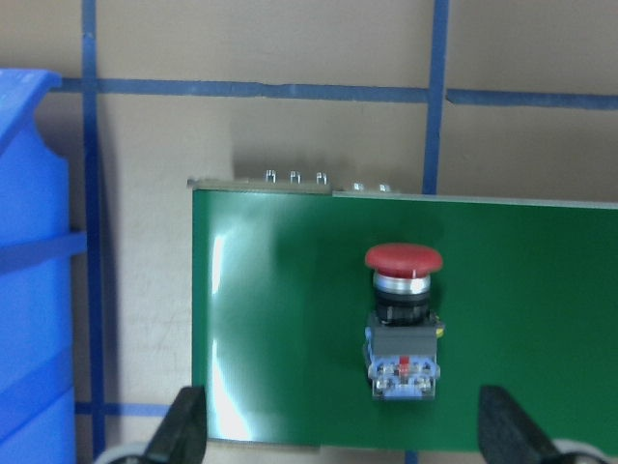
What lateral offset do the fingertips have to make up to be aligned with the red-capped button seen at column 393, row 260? right: 3.1 centimeters
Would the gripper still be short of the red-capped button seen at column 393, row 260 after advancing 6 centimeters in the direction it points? yes
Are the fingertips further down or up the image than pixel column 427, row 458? up
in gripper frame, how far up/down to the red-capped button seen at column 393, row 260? up: 3.4 centimeters
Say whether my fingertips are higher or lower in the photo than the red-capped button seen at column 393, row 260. lower
